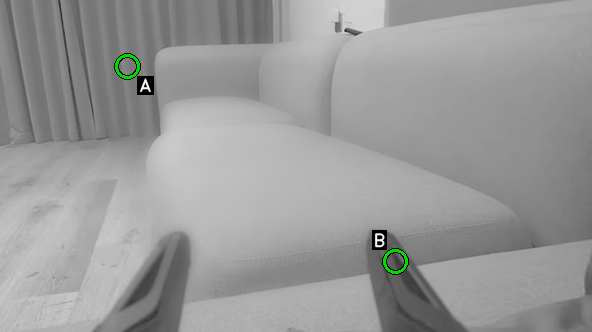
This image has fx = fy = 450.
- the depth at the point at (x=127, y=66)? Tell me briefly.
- Close to 3.331 m.
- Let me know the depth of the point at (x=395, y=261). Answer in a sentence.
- It's roughly 0.097 m from the lens.
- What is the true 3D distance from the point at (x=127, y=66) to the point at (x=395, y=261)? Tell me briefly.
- Estimated: 3.558 m.
